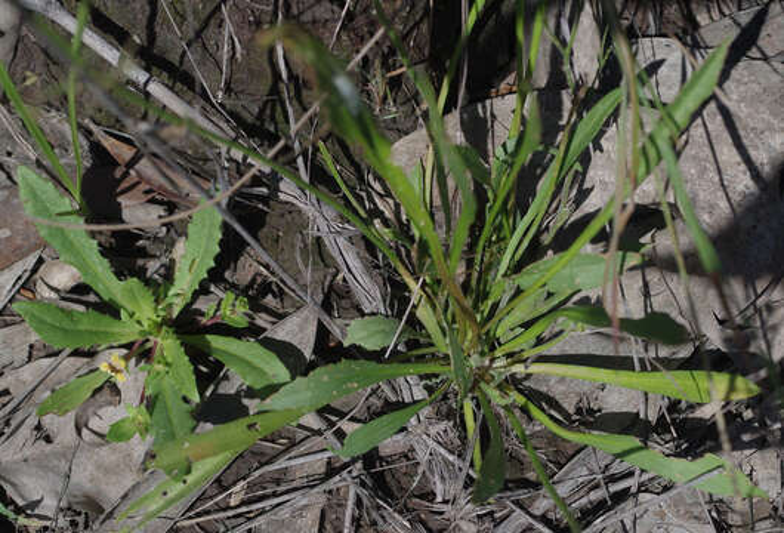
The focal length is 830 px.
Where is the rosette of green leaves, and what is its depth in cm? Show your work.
Position in the image: (138, 320)
Endpoints: (19, 193), (265, 385)
Size in the image = √((265 − 19)² + (385 − 193)²) = 312 px
Actual size ≈ 11.4 cm
Depth = focal length × actual size / size in the image = 830 × 11.4 / 312 = 30.3 cm
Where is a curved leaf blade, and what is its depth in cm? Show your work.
Position in the image: (654, 459)
Endpoints: (512, 394), (766, 495)
Size in the image = √((766 − 512)² + (495 − 394)²) = 273 px
Actual size ≈ 9.4 cm
Depth = focal length × actual size / size in the image = 830 × 9.4 / 273 = 28.6 cm
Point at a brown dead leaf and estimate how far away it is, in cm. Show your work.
Position in the image: (147, 172)
Endpoints: (88, 125), (196, 203)
Size in the image = √((196 − 88)² + (203 − 125)²) = 133 px
Actual size ≈ 5.2 cm
Depth = focal length × actual size / size in the image = 830 × 5.2 / 133 = 32.5 cm
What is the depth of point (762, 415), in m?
0.321
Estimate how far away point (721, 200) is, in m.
0.302
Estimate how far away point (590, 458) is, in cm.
31.7
